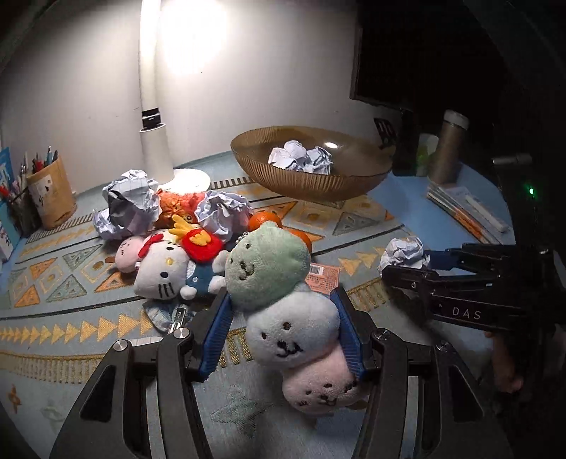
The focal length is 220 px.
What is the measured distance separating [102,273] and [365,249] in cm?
32.5

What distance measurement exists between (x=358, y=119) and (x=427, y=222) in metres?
0.326

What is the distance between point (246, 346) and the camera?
0.157 meters

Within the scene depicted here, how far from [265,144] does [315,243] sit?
0.266m

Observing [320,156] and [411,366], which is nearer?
[411,366]

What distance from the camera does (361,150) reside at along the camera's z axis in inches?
15.42

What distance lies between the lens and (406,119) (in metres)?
0.378

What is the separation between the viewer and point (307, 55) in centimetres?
33.7

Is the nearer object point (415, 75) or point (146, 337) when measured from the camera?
point (146, 337)

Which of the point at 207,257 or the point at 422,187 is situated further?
the point at 422,187

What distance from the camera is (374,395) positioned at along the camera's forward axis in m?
0.049

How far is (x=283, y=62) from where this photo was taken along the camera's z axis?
335 millimetres

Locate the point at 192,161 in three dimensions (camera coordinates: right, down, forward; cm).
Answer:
(-17.9, -15.1, 40.1)

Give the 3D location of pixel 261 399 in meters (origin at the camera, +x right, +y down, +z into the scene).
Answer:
(-0.014, 0.119, 0.124)

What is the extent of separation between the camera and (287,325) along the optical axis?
3.65 inches

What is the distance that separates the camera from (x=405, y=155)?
1.423 feet

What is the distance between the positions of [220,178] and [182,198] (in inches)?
6.01

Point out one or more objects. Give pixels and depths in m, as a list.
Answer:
- three-ball plush toy (283,317): 0.093 m
- white cat plush (162,268): 0.161 m
